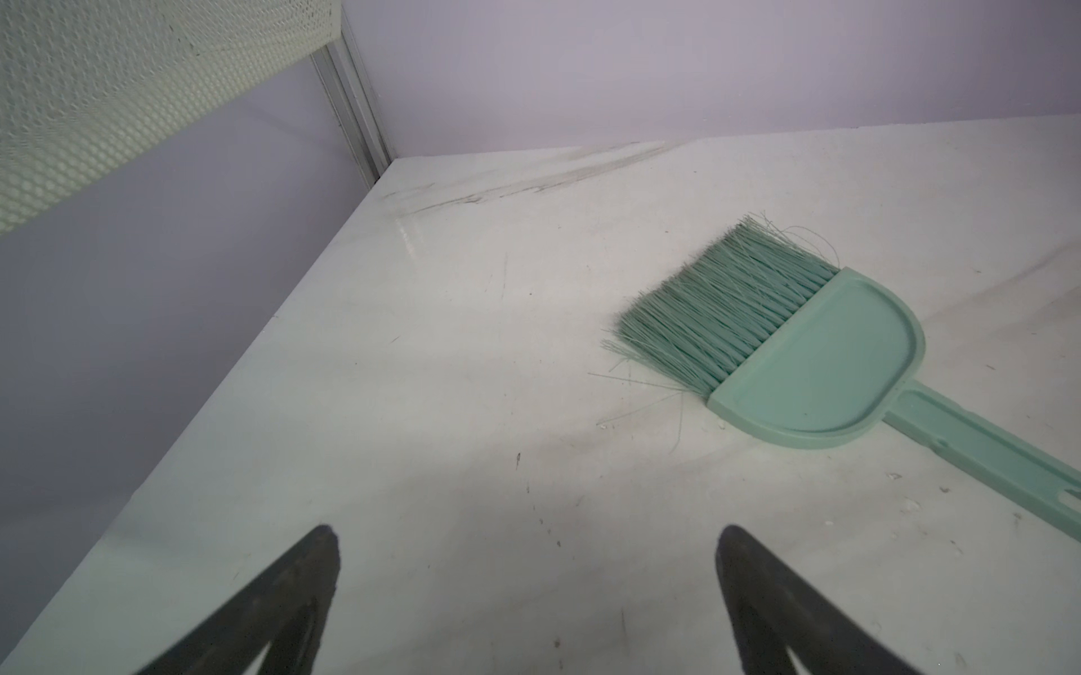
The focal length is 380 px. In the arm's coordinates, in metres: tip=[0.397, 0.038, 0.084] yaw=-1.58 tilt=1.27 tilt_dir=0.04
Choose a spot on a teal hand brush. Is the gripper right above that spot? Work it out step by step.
Teal hand brush: pixel (778, 333)
Spot straight below the gripper: (558, 611)
Gap right in the image: about 0.119 m
Gap up in the image: about 0.105 m
Image right, in the arm's axes = (cos(yaw), sin(yaw)) = (cos(-1.58), sin(-1.58)) = (-0.009, -1.000)
Image up, in the arm's axes = (-sin(yaw), cos(yaw)) = (1.000, -0.009)
Move = gap right * image right + gap up * image up = 0.119 * (-0.009, -1.000) + 0.105 * (1.000, -0.009) = (0.104, -0.120) m
Goal = tip + move = (0.397, 0.038) + (0.104, -0.120) = (0.501, -0.082) m
Distance to move = sqrt(0.104^2 + (-0.120)^2) = 0.159 m
Lined up (within 0.02 m)? 0.159 >= 0.02, so no
